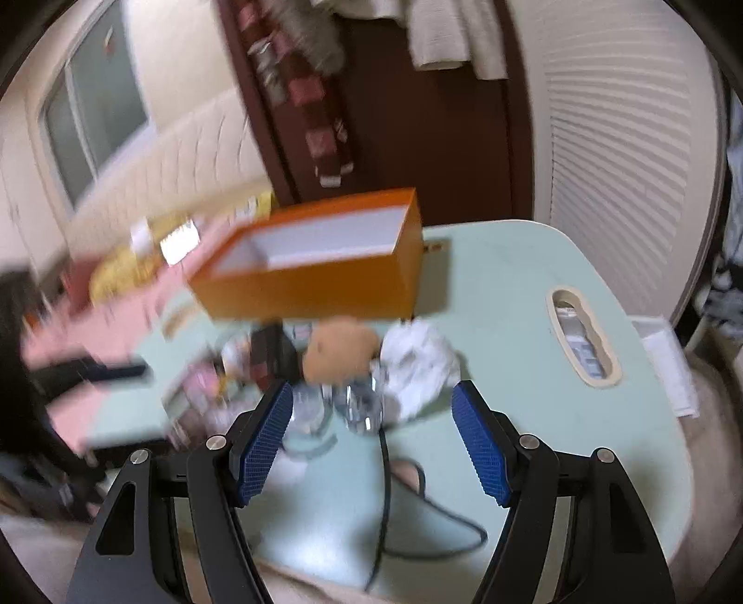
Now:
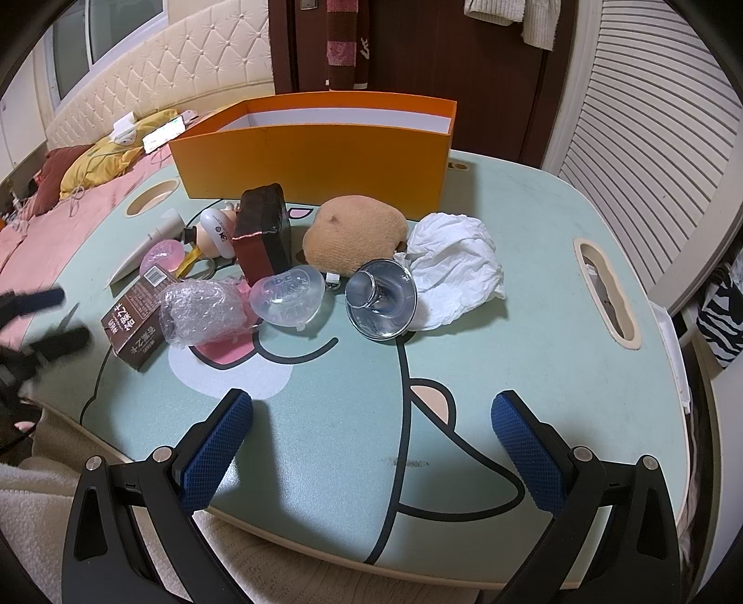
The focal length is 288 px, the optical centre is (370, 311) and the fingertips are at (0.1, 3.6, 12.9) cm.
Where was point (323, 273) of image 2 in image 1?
[320, 386]
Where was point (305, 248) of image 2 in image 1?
[303, 371]
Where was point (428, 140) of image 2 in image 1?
[379, 263]
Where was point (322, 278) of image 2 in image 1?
[319, 392]
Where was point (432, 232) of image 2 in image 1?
[393, 345]
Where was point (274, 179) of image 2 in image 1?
[276, 305]
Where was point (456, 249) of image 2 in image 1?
[412, 355]
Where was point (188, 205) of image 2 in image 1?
[213, 329]
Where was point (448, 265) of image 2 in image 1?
[410, 367]
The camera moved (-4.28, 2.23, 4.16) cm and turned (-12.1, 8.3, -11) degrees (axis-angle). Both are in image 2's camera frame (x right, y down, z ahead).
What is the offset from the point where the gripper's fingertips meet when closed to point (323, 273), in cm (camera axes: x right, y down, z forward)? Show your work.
Same point in image 1: (320, 386)
Lens distortion: small
Without the rotation = (320, 386) rotated by (12.1, -8.3, 11) degrees = (270, 311)
Shift in x = 270 − 323 = -53 px
Pixels from centre = 270 − 370 = -100 px
Depth = (focal length × move right − pixels from centre × move ahead) ÷ shift = (288 × (-4.28) − (-100) × 4.16) ÷ (-53) = (-1232.64 − (-416)) ÷ (-53) = -816.64 ÷ (-53) = 15.4 cm
Right of the camera = (x − centre x) × depth ÷ focal length = (323 − 370) × 15.4 ÷ 288 = -2.5 cm
Down from the camera = (y − centre y) × depth ÷ focal length = (273 − 311) × 15.4 ÷ 288 = -2.0 cm
Offset = (right, down, depth) − fingertips = (-2.5, -2.0, 15.4) − (0.1, 3.6, 12.9) = (-2.6, -5.6, 2.5) cm
Between the fingers? no
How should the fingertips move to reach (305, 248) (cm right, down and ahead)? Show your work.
Same point in image 1: (303, 371)
Lens distortion: small
Without the rotation = (303, 371) rotated by (12.1, -8.3, 11) degrees = (254, 293)
Shift in x = 254 − 305 = -51 px
Pixels from centre = 254 − 370 = -116 px
Depth = (focal length × move right − pixels from centre × move ahead) ÷ shift = (288 × (-4.28) − (-116) × 4.16) ÷ (-51) = (-1232.64 − (-482.56)) ÷ (-51) = -750.08 ÷ (-51) = 14.7 cm
Right of the camera ≈ -3.4 cm
Down from the camera ≈ -3.3 cm
Offset = (right, down, depth) − fingertips = (-3.4, -3.3, 14.7) − (0.1, 3.6, 12.9) = (-3.5, -6.9, 1.8) cm
Between the fingers? no
